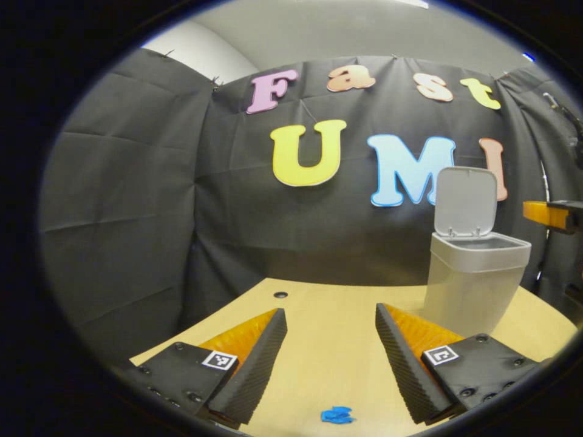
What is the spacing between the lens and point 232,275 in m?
0.830

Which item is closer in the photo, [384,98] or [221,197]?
[384,98]

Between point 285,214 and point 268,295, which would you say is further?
point 285,214

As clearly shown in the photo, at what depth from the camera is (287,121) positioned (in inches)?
27.80

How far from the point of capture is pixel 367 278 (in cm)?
60.1

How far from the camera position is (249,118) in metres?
0.774

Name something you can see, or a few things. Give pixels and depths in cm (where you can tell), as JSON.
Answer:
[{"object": "small blue crumpled scrap", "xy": [336, 415]}, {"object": "light wooden table", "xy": [333, 352], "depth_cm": 24.8}, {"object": "pale grey bin", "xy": [472, 284]}]

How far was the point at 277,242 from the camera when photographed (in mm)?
737

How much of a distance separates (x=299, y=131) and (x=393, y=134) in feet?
1.155

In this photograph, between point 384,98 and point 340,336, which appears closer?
point 340,336

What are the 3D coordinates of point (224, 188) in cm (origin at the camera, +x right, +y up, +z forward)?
(-30.2, 15.1, 82.2)

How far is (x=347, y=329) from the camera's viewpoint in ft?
1.031

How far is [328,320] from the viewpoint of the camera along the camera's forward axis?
36.0 cm

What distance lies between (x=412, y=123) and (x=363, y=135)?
194 mm

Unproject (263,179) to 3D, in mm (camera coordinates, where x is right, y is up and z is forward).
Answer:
(-112, 171, 748)

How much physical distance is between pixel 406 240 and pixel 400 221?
7.4 cm

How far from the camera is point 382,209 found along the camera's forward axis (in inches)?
23.09

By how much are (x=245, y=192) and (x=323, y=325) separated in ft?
2.062
